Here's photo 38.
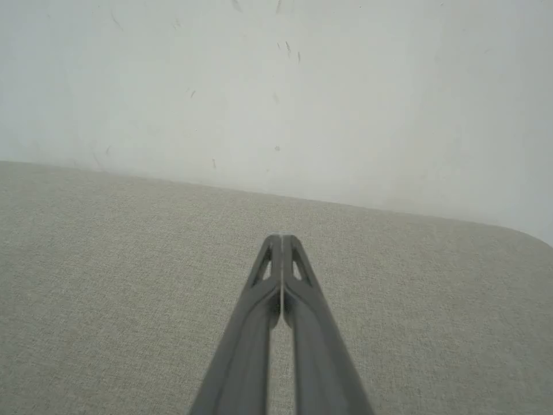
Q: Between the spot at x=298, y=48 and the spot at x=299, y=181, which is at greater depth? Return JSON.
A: {"value": "spot at x=299, y=181"}
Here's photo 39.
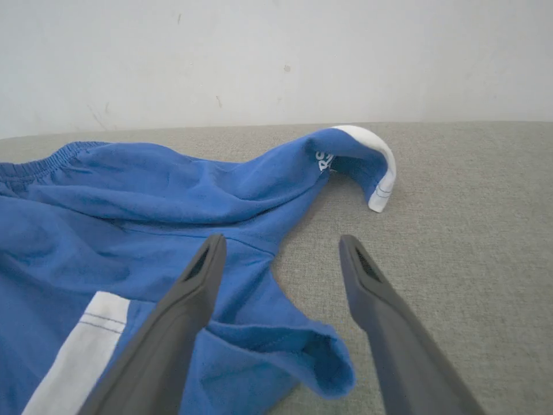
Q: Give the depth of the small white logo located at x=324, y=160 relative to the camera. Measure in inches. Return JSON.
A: {"value_in": 8.7}
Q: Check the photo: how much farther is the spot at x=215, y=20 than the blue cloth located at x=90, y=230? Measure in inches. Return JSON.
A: {"value_in": 8.6}
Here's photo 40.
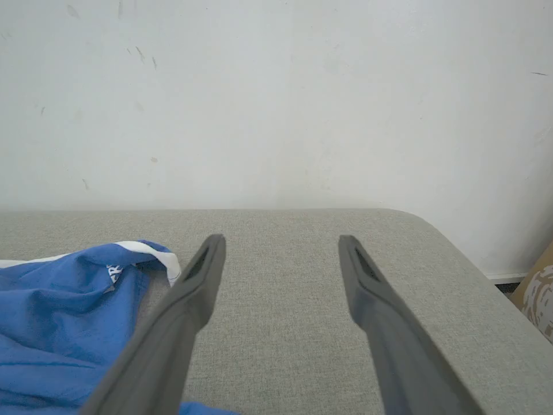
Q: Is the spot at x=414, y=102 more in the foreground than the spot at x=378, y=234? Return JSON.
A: {"value": false}
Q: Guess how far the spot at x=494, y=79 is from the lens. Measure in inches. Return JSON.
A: {"value_in": 18.3}
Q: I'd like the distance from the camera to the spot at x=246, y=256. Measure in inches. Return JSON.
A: {"value_in": 12.9}
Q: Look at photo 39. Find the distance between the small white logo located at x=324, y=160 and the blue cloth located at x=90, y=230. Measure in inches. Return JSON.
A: {"value_in": 7.1}
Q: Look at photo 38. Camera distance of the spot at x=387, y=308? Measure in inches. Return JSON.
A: {"value_in": 10.3}
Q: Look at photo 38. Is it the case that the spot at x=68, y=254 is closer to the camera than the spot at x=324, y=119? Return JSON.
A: {"value": true}
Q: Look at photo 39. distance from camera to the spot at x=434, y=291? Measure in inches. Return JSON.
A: {"value_in": 6.6}
